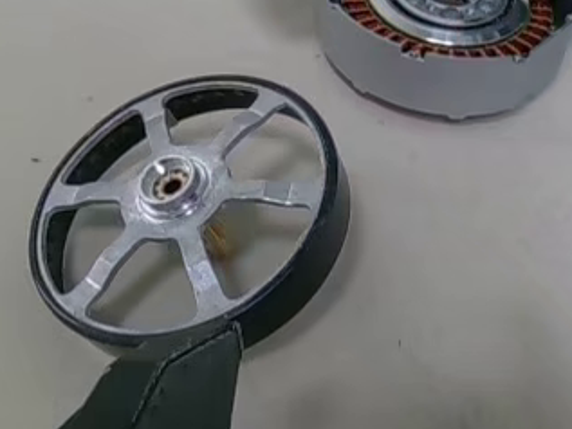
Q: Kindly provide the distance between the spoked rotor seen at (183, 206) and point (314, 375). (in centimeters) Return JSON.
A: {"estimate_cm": 5.4}
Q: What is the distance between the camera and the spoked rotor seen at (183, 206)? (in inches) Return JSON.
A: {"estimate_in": 7.1}
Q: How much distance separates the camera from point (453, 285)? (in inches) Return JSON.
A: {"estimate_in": 7.9}
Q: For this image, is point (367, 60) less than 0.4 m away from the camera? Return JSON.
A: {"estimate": true}
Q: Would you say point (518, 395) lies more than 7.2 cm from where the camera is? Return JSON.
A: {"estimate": true}
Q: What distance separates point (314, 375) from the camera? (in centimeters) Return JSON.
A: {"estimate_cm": 18.4}
